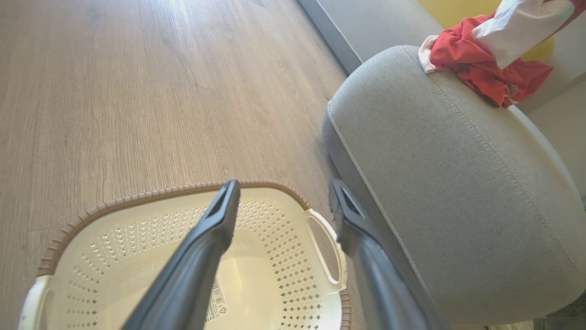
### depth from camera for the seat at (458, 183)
14.7 in.

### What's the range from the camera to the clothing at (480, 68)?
15.7 in.

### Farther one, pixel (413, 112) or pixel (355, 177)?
Pixel (355, 177).

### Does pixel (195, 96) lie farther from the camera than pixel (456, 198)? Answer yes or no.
Yes.

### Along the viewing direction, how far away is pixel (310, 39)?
43.9 in.

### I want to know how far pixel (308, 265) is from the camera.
13.2 in.

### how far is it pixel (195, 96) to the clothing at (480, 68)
23.9 in.

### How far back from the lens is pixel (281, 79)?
30.9 in.

